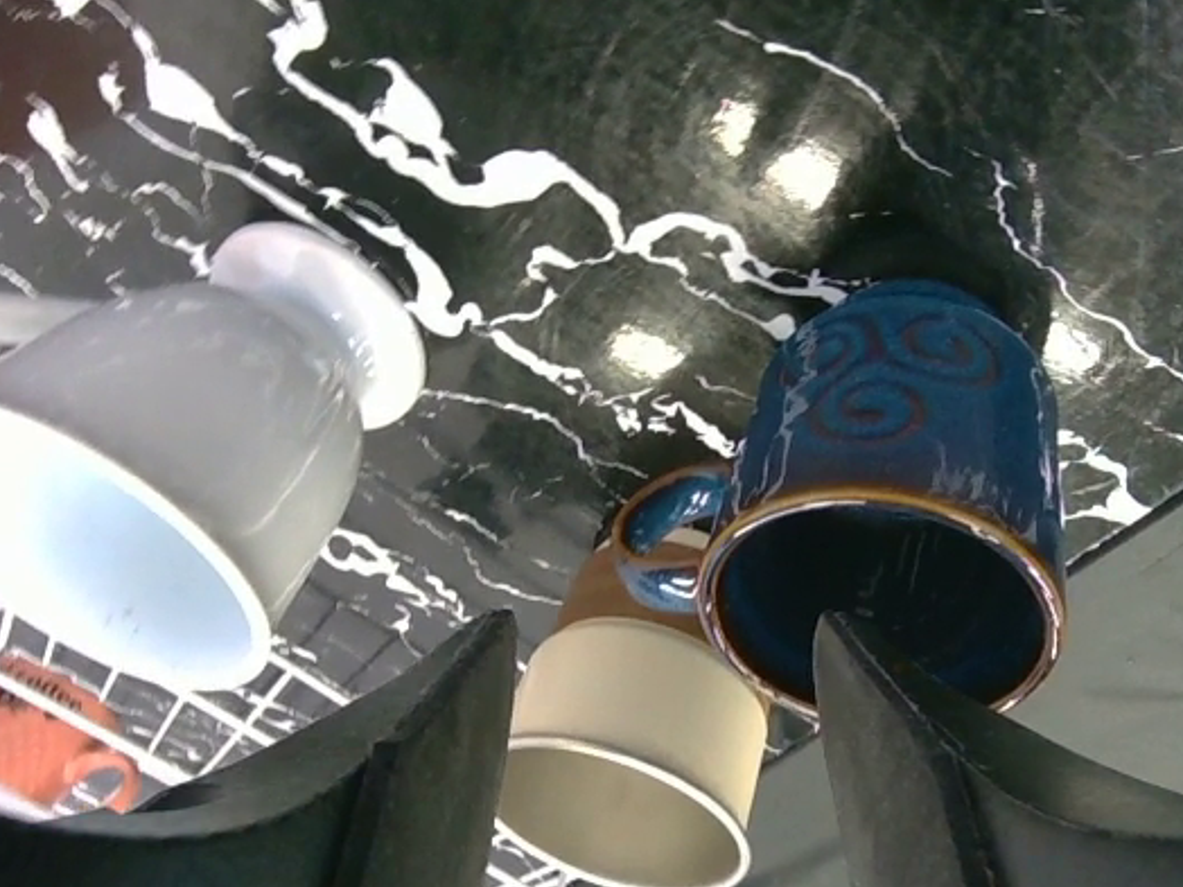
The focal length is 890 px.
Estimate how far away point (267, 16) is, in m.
0.19
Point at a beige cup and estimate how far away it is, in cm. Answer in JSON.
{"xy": [637, 736], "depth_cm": 20.9}
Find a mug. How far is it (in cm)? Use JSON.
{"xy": [5, 739], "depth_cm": 39.0}
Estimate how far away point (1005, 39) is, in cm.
15.9
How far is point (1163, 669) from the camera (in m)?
0.25
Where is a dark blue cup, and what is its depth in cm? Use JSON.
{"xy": [888, 495], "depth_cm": 13.6}
